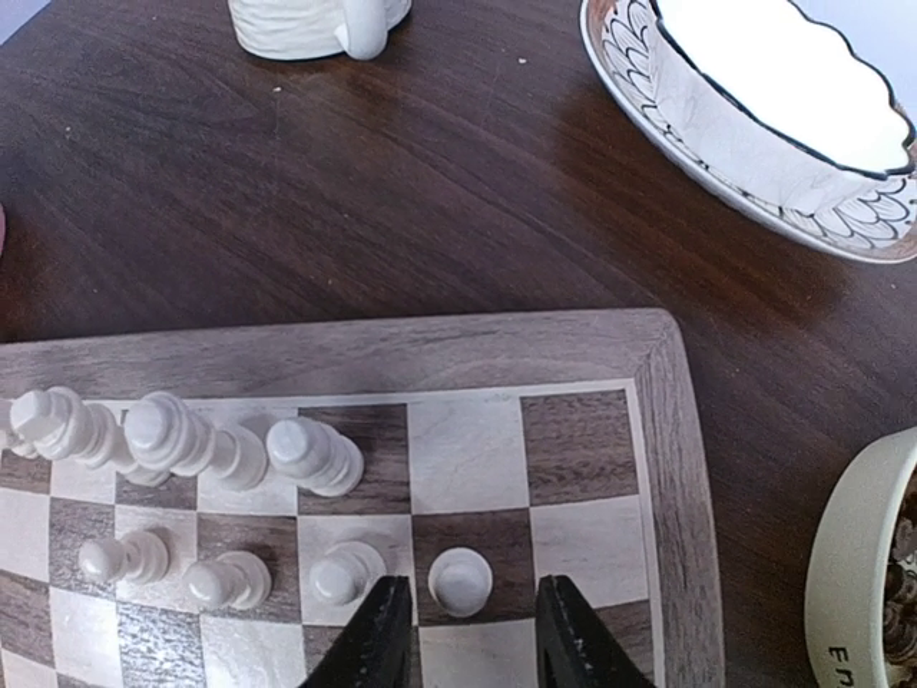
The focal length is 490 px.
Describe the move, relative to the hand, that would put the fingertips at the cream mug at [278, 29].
left 0.094m, then up 0.149m, then forward 0.174m
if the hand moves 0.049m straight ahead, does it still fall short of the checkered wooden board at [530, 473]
no
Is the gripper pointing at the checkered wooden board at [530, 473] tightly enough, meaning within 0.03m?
yes
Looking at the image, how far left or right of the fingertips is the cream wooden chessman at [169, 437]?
left 0.058m
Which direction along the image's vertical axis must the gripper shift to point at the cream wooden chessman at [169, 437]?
up
